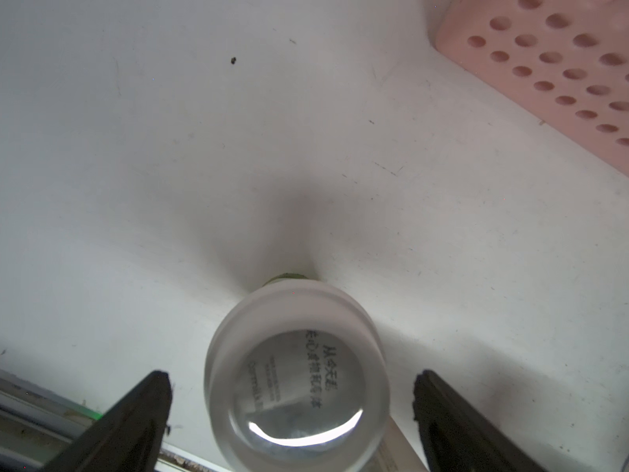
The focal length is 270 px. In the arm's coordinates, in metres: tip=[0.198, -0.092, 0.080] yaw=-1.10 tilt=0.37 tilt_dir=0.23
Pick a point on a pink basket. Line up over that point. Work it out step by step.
Pink basket: pixel (579, 58)
Spot straight below the gripper: (293, 380)
Gap right in the picture ≈ 0.130 m
Gap up in the picture ≈ 0.117 m
Picture right, in the arm's axes = (cos(yaw), sin(yaw)) = (cos(-1.10), sin(-1.10)) = (0.454, -0.891)
Picture up, in the arm's axes = (-sin(yaw), cos(yaw)) = (0.891, 0.454)
Move = gap right × picture right + gap up × picture up = 0.130 × (0.454, -0.891) + 0.117 × (0.891, 0.454) = (0.163, -0.063) m
Goal = tip + move = (0.198, -0.092) + (0.163, -0.063) = (0.361, -0.155) m
Length of the move = √(0.163² + (-0.063)²) = 0.175 m
Already lined up (within 0.02 m)? 0.175 ≥ 0.02, so no
